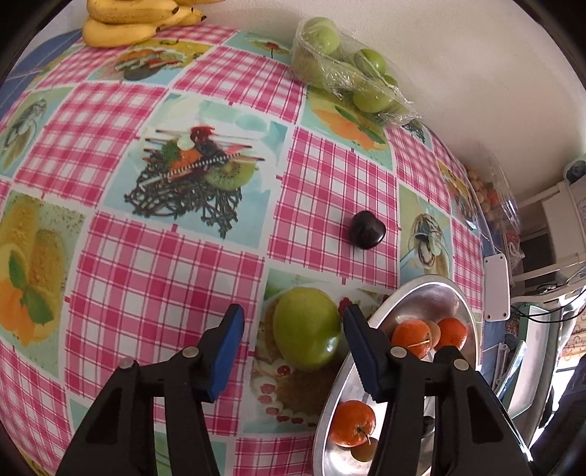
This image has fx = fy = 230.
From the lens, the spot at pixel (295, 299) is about 11.5 centimeters away.
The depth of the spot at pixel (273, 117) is 17.4 centimeters.
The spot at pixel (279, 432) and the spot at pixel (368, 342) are 9.9 centimeters apart.
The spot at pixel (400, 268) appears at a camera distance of 19.3 centimeters.
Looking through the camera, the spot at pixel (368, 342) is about 8.6 centimeters away.
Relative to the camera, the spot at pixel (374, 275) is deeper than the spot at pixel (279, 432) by 6.1 centimeters.
